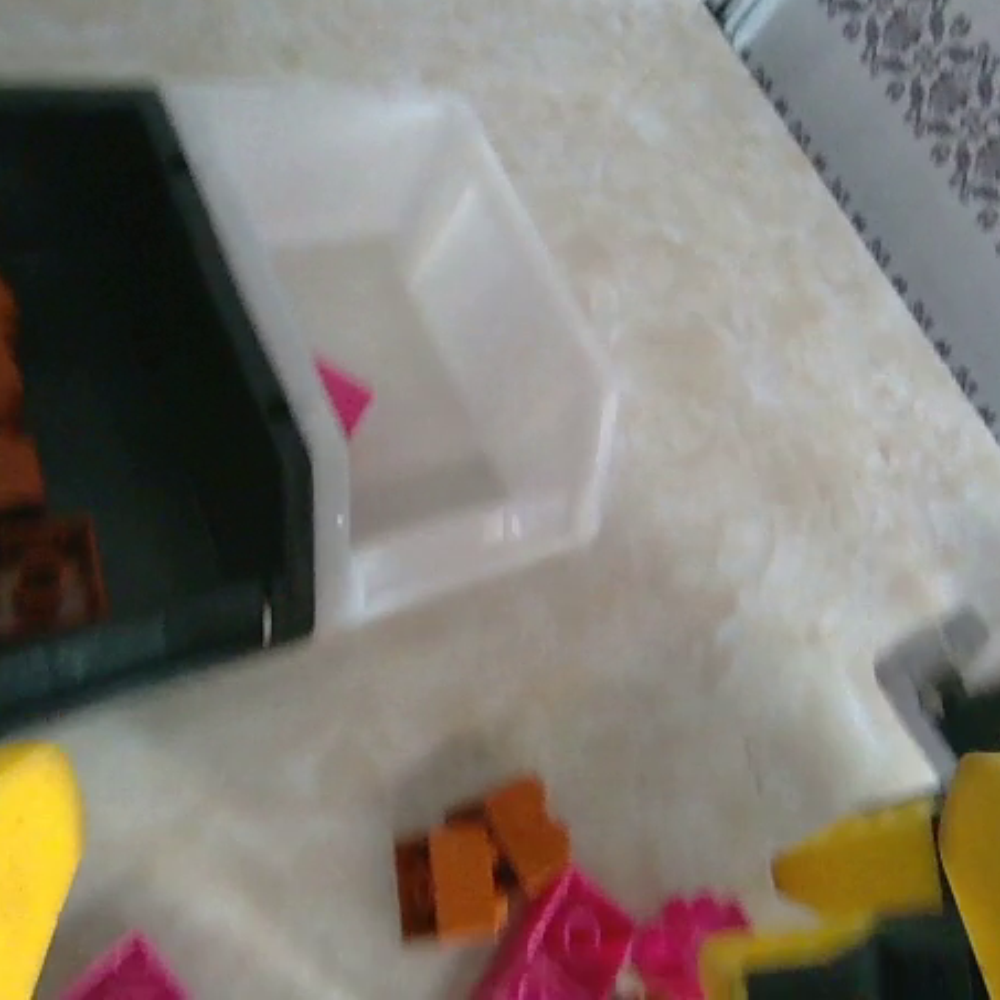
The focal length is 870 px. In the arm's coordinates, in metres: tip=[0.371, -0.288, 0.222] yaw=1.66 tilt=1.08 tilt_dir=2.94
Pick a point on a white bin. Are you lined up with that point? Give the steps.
White bin: at (500, 383)
Where the gripper would land, going straight down: (176, 924)
Offset right in the picture ≈ 0.083 m
Offset up in the picture ≈ 0.199 m
Picture right, in the arm's axes = (cos(yaw), sin(yaw)) = (cos(1.66), sin(1.66)) = (-0.089, 0.996)
Picture up, in the arm's axes = (-sin(yaw), cos(yaw)) = (-0.996, -0.089)
Move = offset right × picture right + offset up × picture up = 0.083 × (-0.089, 0.996) + 0.199 × (-0.996, -0.089) = (-0.206, 0.065) m
New position = tip + move = (0.371, -0.288) + (-0.206, 0.065) = (0.165, -0.223) m
Distance to move = √((-0.206)² + 0.065²) = 0.216 m
Lined up (within 0.02 m)? 0.216 ≥ 0.02, so no
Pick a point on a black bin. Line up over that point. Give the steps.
Black bin: at (235, 515)
Where the gripper would land, going straight down: (176, 924)
Offset right in the picture ≈ -0.010 m (measured in the arm's xy plane; from this camera angle, the point appears right of the landing spot)
Offset up in the picture ≈ 0.115 m
Picture right, in the arm's axes = (cos(yaw), sin(yaw)) = (cos(1.66), sin(1.66)) = (-0.089, 0.996)
Picture up, in the arm's axes = (-sin(yaw), cos(yaw)) = (-0.996, -0.089)
Move = offset right × picture right + offset up × picture up = -0.010 × (-0.089, 0.996) + 0.115 × (-0.996, -0.089) = (-0.114, -0.020) m
New position = tip + move = (0.371, -0.288) + (-0.114, -0.020) = (0.257, -0.308) m
Distance to move = √((-0.114)² + (-0.020)²) = 0.116 m
Lined up already (within 0.02 m)? 0.116 ≥ 0.02, so no
